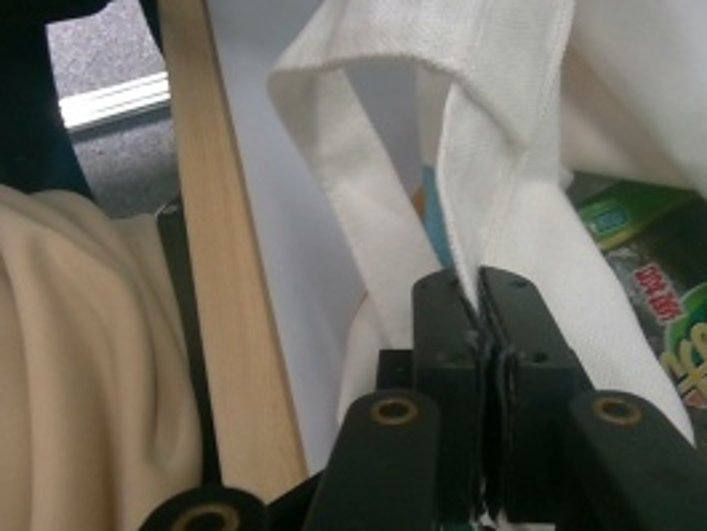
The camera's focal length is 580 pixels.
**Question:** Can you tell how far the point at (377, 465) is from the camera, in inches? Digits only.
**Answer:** 2.4

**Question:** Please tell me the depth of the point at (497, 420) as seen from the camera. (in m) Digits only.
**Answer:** 0.078

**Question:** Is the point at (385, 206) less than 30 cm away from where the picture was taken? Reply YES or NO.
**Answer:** YES

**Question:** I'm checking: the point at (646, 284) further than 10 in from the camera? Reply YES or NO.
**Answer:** NO

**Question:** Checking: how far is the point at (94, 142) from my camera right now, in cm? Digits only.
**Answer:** 120.4

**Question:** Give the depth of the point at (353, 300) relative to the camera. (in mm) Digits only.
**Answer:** 225

